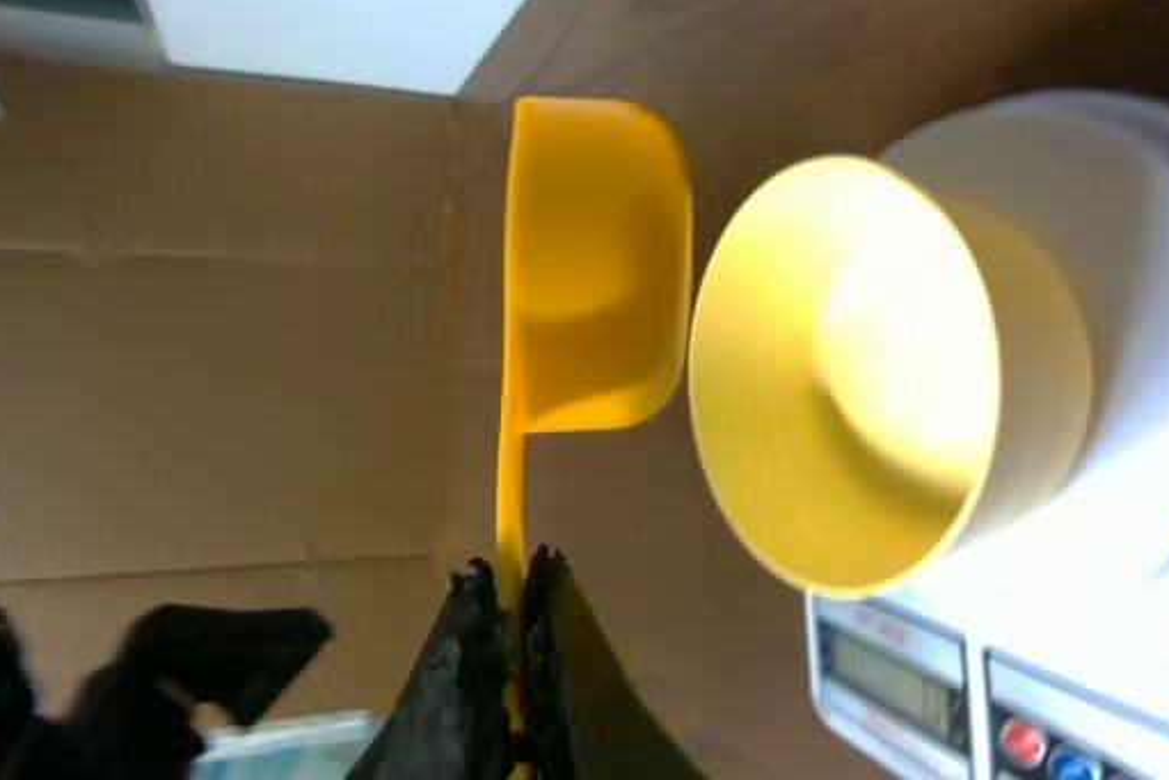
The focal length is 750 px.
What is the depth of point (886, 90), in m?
0.284
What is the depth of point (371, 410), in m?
0.941
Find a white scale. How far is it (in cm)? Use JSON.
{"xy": [1037, 666], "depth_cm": 20.4}
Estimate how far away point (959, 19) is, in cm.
25.3
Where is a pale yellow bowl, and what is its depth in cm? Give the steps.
Position in the image: (891, 346)
Edge pixels: (701, 457), (1045, 261)
Size in the image = √((1045 - 701)² + (457 - 261)²) = 396 px
True size ≈ 11.4 cm
Distance from the camera = focal length × true size / size in the image = 750 × 11.4 / 396 = 21.6 cm
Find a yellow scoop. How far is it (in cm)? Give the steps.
Position in the image: (600, 229)
Edge pixels: (504, 351), (682, 358)
Size in the image = √((682 - 504)² + (358 - 351)²) = 178 px
True size ≈ 2.9 cm
Distance from the camera = focal length × true size / size in the image = 750 × 2.9 / 178 = 12.2 cm
